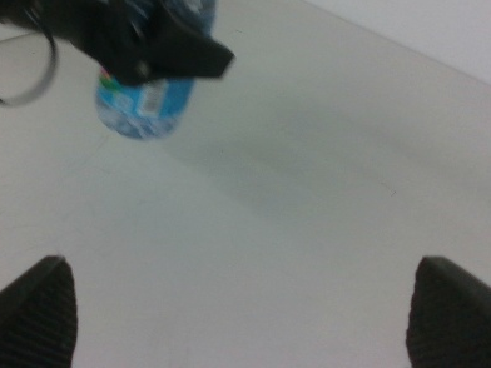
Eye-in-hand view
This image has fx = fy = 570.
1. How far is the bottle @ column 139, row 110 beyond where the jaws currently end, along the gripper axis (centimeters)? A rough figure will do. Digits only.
25
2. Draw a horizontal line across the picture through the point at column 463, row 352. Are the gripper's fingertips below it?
no
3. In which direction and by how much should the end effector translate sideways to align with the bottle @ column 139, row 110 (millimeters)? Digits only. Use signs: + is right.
-58
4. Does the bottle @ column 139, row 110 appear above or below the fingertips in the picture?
above
